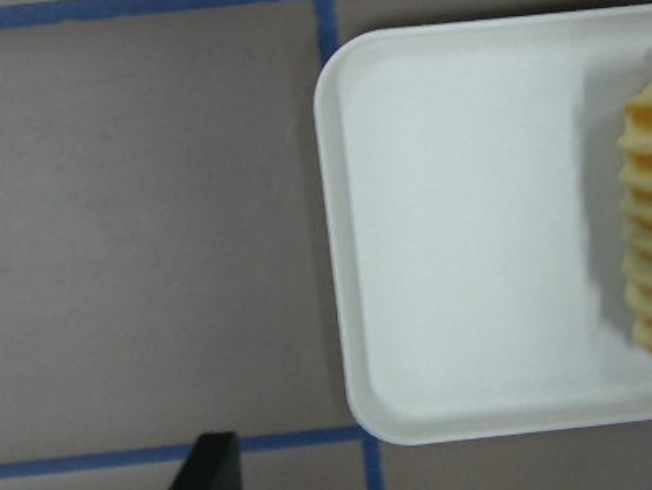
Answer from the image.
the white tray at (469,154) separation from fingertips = 223 millimeters.
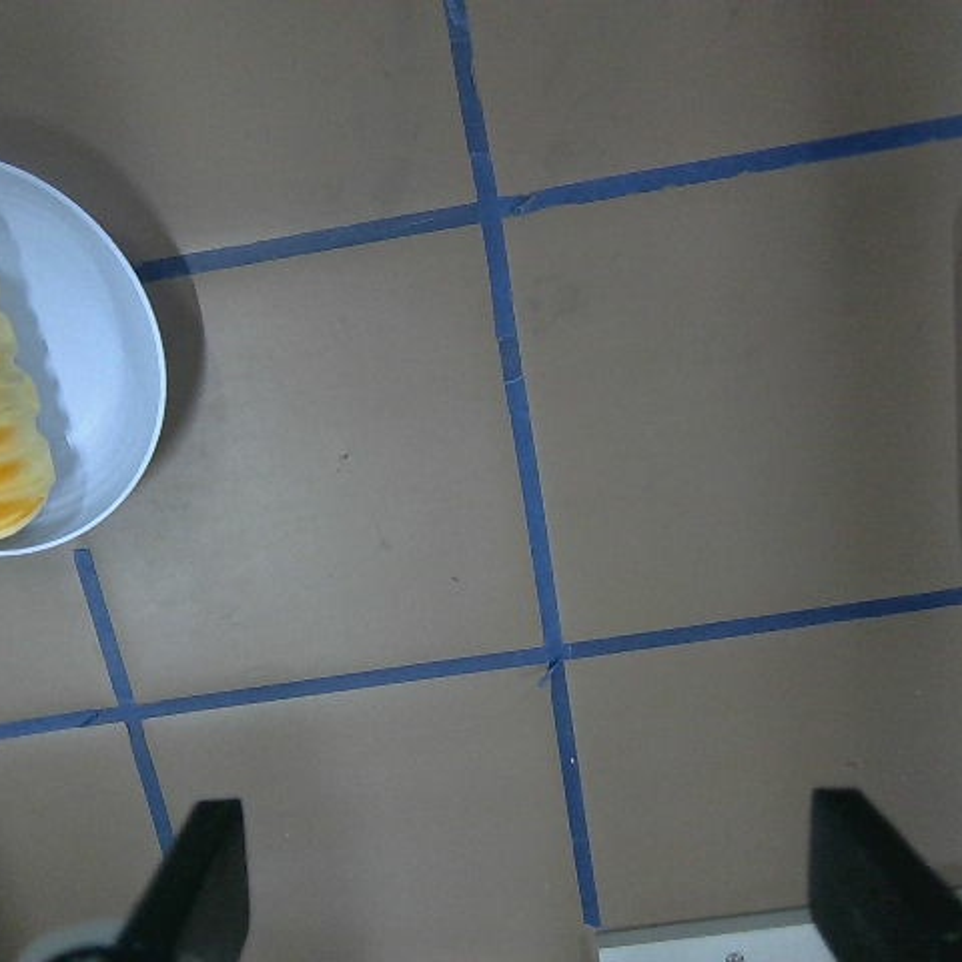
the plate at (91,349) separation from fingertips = 391 millimeters.
